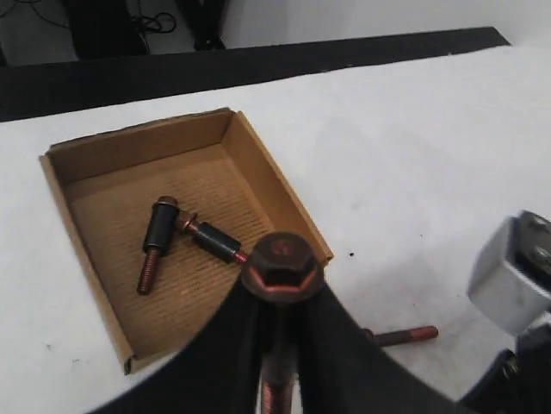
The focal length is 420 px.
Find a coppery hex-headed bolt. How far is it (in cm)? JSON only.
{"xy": [281, 272], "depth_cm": 9.5}
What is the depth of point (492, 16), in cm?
70.8
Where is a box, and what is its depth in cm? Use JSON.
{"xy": [207, 159], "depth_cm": 37.6}
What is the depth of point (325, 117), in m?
0.454
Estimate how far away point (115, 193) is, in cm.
33.2
